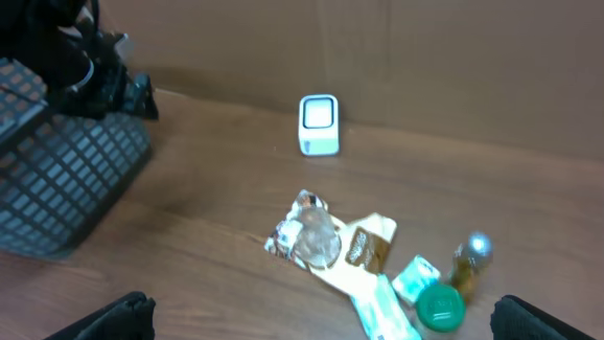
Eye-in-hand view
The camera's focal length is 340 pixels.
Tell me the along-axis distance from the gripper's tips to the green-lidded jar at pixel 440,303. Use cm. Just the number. 30
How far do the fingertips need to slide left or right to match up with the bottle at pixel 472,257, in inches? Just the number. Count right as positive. 7
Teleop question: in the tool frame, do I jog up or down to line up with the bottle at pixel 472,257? down
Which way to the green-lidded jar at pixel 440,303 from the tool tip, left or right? right
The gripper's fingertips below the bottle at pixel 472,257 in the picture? yes
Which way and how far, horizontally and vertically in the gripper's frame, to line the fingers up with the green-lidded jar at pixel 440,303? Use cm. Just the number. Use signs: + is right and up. 15, -28
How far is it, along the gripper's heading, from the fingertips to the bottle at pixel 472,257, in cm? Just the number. 31
